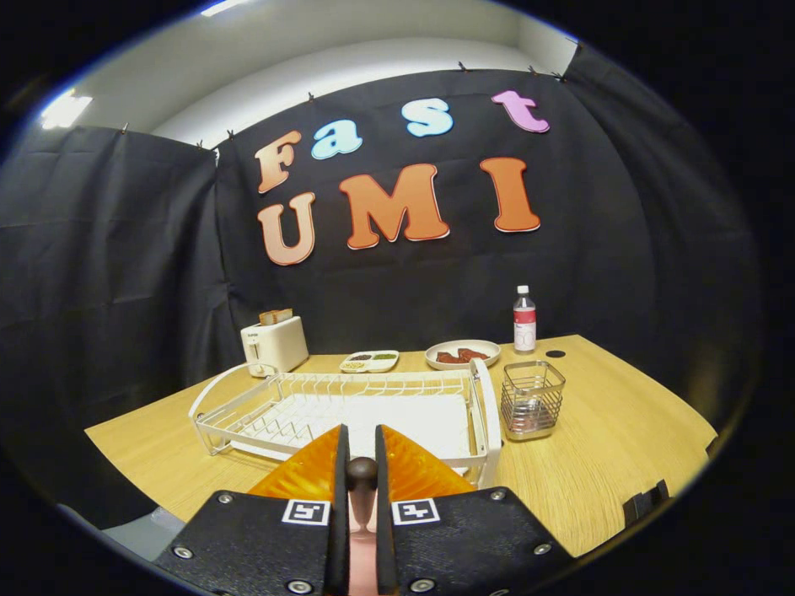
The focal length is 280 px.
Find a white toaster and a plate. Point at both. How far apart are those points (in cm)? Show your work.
White toaster: at (274, 342), depth ≈ 68.0 cm
Plate: at (379, 361), depth ≈ 71.4 cm
Difference in the image plane ≈ 27.7 cm
Depth difference = 71.4 - 68.0 = 3.4 cm
Total distance = √(difference in the image plane² + depth difference²) = √(27.7² + 3.4²) = 27.9 cm
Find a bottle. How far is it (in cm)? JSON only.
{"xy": [525, 306], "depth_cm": 59.8}
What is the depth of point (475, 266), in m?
0.781
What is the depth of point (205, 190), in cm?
100.9
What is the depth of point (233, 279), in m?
1.113
